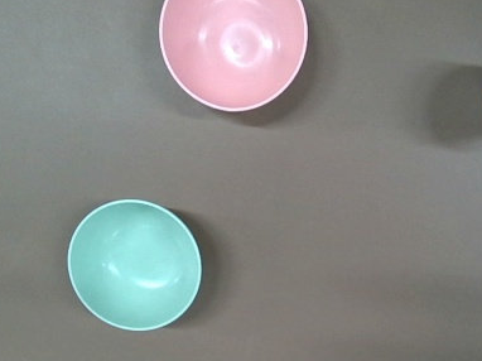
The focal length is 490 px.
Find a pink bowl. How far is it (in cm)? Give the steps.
Location: (232, 25)
Edges: (159, 32), (307, 32)
Span in pixels = 307 - 159 = 148 px
Actual span: about 13.6 cm
Depth = focal length * actual span / span in pixels = 490 * 13.6 / 148 = 45.0 cm
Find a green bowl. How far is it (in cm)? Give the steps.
Location: (135, 256)
Edges: (68, 265), (201, 265)
Span in pixels = 201 - 68 = 133 px
Actual span: about 13.3 cm
Depth = focal length * actual span / span in pixels = 490 * 13.3 / 133 = 49.0 cm
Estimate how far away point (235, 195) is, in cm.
52.3
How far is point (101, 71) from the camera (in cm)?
50.0
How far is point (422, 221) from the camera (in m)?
0.523
